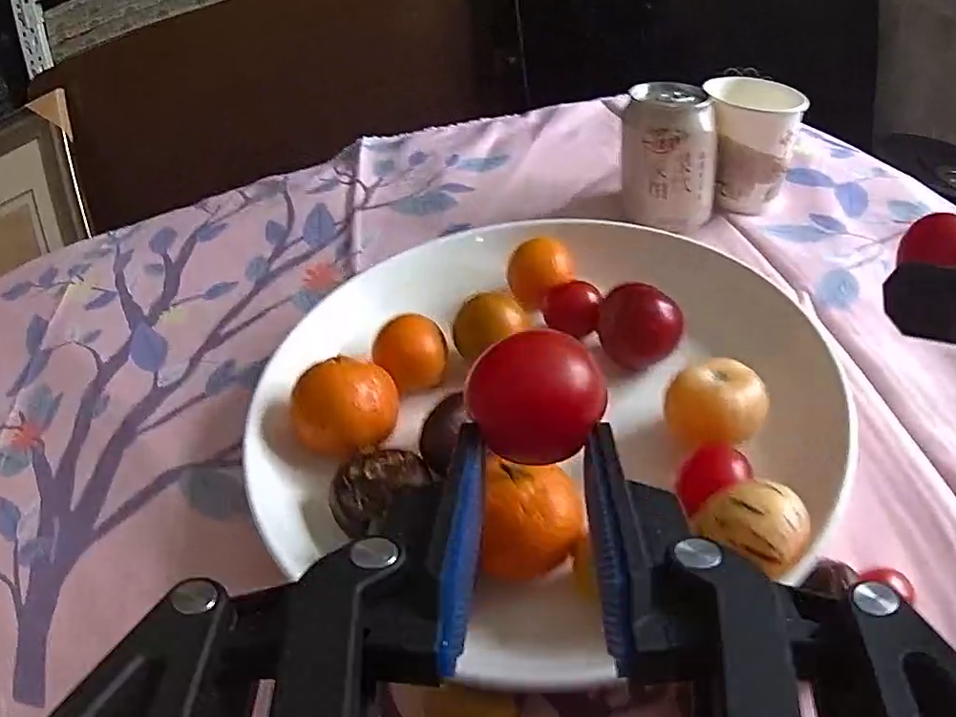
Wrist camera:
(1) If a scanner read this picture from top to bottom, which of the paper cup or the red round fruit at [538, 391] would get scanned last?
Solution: The red round fruit.
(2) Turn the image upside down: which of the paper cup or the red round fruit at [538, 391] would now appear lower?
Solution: The paper cup.
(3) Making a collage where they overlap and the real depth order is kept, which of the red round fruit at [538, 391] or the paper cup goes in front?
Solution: The red round fruit.
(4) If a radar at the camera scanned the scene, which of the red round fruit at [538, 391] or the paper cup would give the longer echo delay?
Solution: The paper cup.
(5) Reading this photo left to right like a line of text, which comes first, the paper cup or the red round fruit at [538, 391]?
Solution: The red round fruit.
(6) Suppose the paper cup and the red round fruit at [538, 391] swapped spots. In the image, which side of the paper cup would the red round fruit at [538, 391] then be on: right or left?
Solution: Right.
